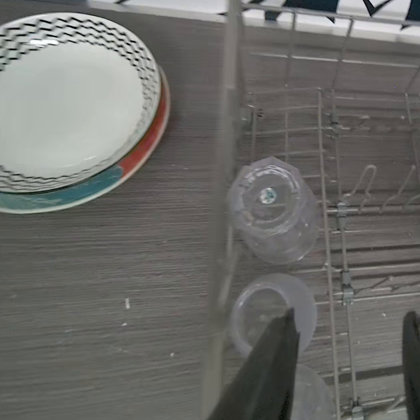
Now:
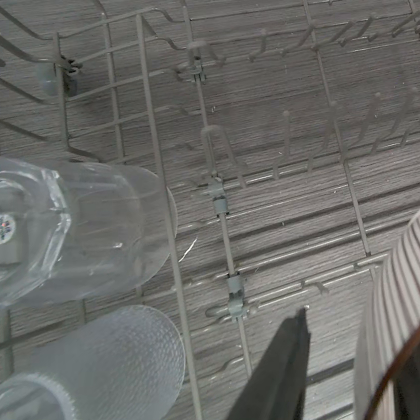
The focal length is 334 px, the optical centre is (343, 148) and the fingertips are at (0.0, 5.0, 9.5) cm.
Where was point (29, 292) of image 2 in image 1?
[278, 233]
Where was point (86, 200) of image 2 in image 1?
[305, 192]
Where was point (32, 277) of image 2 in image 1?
[283, 225]
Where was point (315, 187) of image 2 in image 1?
[394, 228]
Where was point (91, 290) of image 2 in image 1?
[292, 248]
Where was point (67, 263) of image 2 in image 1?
[295, 224]
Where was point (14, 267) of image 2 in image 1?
[272, 218]
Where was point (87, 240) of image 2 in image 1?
[303, 216]
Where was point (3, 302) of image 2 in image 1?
[262, 236]
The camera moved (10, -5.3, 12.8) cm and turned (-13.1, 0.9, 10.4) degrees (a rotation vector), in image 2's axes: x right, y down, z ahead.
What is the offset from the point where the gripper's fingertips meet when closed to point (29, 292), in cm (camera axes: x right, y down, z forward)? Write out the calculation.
Match in image 1: (278, 233)
Lens distortion: small
With the camera's turn undone = (278, 233) rotated by (13.1, -0.9, -10.4) degrees = (284, 166)
Parallax in x = 284 − 29 = 255 px
Pixels from centre = 284 − 343 = -59 px
Depth = (focal length × move right − pixels from centre × move ahead) / parallax = (334 × 10 − (-59) × 12.8) / 255 = (3340 − (-755.2)) / 255 = 4095.2 / 255 = 16.1 cm
Right of the camera ≈ -15.3 cm
Down from the camera ≈ 6.5 cm
Offset = (right, down, depth) − fingertips = (-15.3, 6.5, 16.1) − (0.0, 5.0, 9.5) = (-15.3, 1.5, 6.6) cm
Between the fingers? no
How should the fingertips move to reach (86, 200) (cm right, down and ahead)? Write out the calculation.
Match in image 1: (305, 192)
Lens distortion: small
With the camera's turn undone = (305, 192) rotated by (13.1, -0.9, -10.4) degrees = (302, 122)
Parallax in x = 302 − 86 = 216 px
Pixels from centre = 302 − 343 = -41 px
Depth = (focal length × move right − pixels from centre × move ahead) / parallax = (334 × 10 − (-41) × 12.8) / 216 = (3340 − (-524.8)) / 216 = 3864.8 / 216 = 17.9 cm
Right of the camera ≈ -13.9 cm
Down from the camera ≈ 2.6 cm
Offset = (right, down, depth) − fingertips = (-13.9, 2.6, 17.9) − (0.0, 5.0, 9.5) = (-13.9, -2.4, 8.4) cm
Between the fingers? no
